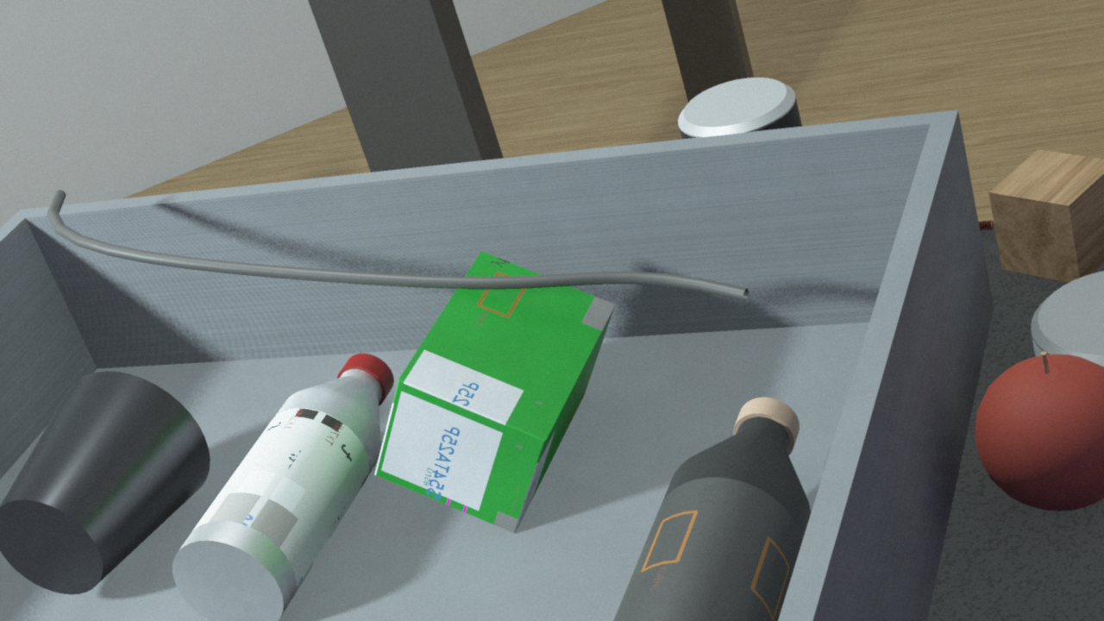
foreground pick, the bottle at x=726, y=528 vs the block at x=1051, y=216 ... The bottle
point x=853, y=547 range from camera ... 26.6 inches
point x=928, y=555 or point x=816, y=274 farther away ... Point x=816, y=274
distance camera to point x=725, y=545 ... 29.8 inches
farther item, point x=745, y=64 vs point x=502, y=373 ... Point x=745, y=64
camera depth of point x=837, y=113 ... 132.9 inches
